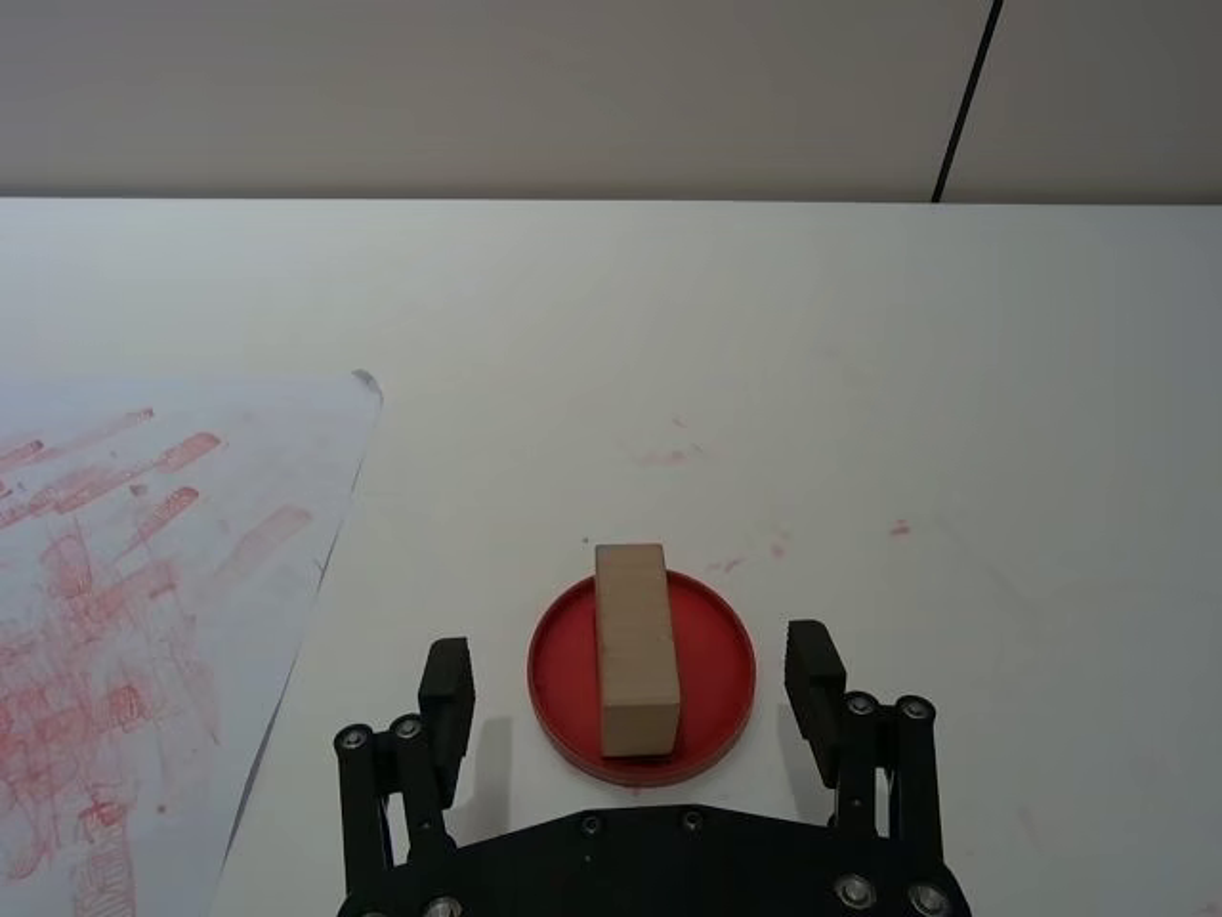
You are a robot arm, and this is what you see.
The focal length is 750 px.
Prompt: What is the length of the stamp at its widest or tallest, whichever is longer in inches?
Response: It's 2 in long.

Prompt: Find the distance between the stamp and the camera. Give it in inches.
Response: I'd estimate 7 in.

